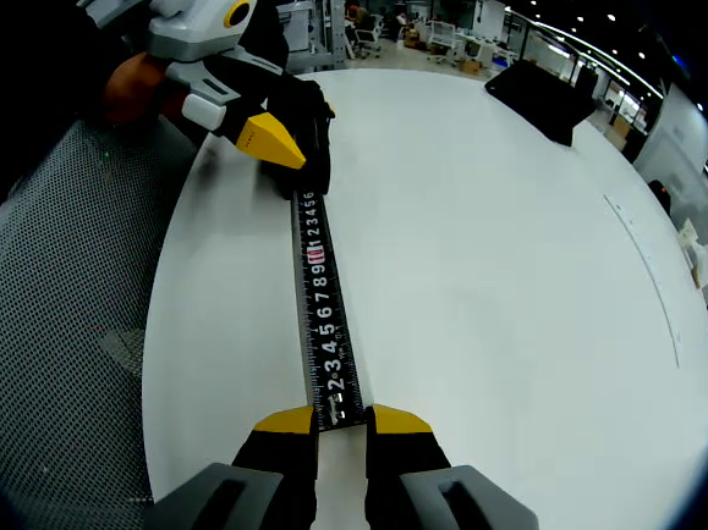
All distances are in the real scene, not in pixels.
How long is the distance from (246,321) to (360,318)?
0.072 m

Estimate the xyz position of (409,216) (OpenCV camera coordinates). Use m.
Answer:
(0.044, -0.038, 0.200)

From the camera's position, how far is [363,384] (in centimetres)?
13.3

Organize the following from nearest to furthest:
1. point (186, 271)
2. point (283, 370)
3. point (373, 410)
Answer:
point (373, 410) → point (283, 370) → point (186, 271)

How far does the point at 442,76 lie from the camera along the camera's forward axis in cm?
46.3

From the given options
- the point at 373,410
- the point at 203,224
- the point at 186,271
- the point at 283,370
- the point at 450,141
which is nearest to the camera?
the point at 373,410

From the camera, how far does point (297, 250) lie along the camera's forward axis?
0.557ft

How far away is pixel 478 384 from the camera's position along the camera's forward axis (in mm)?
131

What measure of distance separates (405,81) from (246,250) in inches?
17.90

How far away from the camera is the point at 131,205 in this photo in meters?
0.184

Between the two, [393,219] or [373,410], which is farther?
[393,219]

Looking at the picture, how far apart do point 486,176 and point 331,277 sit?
203 mm

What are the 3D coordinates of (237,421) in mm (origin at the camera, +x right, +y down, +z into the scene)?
(-66, 89, 117)

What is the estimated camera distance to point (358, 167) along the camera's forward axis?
0.234 meters

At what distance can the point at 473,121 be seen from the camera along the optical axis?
316 millimetres

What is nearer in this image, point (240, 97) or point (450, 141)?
point (240, 97)

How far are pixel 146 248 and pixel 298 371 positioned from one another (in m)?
0.199

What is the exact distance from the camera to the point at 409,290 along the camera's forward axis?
6.49 inches

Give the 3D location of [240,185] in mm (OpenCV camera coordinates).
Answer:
(-109, -79, 225)

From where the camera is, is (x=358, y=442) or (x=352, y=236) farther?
(x=352, y=236)

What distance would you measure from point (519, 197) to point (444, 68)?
12.135ft

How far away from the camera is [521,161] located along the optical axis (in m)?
0.267

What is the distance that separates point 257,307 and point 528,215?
254 millimetres
